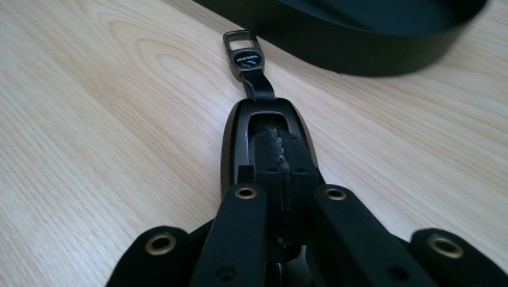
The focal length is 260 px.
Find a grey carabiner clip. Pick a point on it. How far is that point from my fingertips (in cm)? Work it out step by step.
Where the fingertips would meet: pixel (274, 158), depth ≈ 11.2 cm
Grey carabiner clip: pixel (246, 56), depth ≈ 15.6 cm
Forward = object depth - fingertip depth = 15.6 - 11.2 = 4.4 cm
Right of the fingertips ≈ -1.3 cm
Down from the fingertips ≈ -5.9 cm
Straight-line distance = √(forward² + right² + down²) = √(4.4² + (-1.3)² + (-5.9)²) = 7.5 cm
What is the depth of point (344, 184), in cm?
12.1
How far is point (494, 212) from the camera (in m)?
0.116
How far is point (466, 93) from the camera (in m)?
0.155
